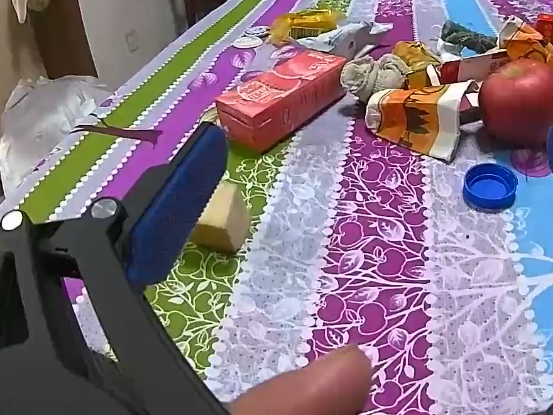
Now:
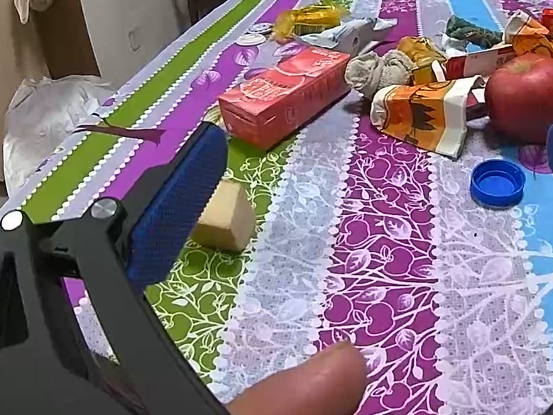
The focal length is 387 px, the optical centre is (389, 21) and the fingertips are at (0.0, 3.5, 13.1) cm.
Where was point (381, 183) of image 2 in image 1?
[375, 186]
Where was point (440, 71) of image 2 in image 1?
[435, 76]
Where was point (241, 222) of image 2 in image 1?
[236, 222]
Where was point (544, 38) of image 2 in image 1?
[538, 43]
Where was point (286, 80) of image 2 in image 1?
[282, 82]
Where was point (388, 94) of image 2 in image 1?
[383, 97]
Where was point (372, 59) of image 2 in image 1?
[368, 63]
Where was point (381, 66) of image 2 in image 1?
[376, 70]
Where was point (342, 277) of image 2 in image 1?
[336, 277]
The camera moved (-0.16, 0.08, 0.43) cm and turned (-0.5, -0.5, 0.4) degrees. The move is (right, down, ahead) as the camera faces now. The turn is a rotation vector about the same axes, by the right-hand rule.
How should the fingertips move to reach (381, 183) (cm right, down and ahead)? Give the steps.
Match in image 1: (375, 186)
Lens distortion: small
With the camera's turn undone = (375, 186) rotated by (0.5, 0.5, -0.4) degrees = (380, 182)
Parallax in x = 380 - 381 = -1 px, too small to triangulate
Depth: about 25.9 cm
Right of the camera: about -0.5 cm
Down from the camera: about 11.6 cm
From the fingertips = (right, down, depth) - fingertips = (-0.5, 11.6, 25.9) - (0.0, 3.5, 13.1) = (-0.5, 8.1, 12.8) cm
Between the fingers? no
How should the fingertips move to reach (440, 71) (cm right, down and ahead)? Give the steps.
Match in image 1: (435, 76)
Lens distortion: small
With the camera's turn undone = (435, 76) rotated by (0.5, 0.5, -0.4) degrees = (439, 72)
Parallax in x = 439 - 440 = -1 px, too small to triangulate
Depth: about 33.4 cm
Right of the camera = (x - centre x) * depth / focal length = (440 - 389) * 33.4 / 387 = 4.4 cm
Down from the camera = (y - centre y) * depth / focal length = (71 - 21) * 33.4 / 387 = 4.3 cm
From the fingertips = (right, down, depth) - fingertips = (4.4, 4.3, 33.4) - (0.0, 3.5, 13.1) = (4.4, 0.8, 20.3) cm
Between the fingers? no
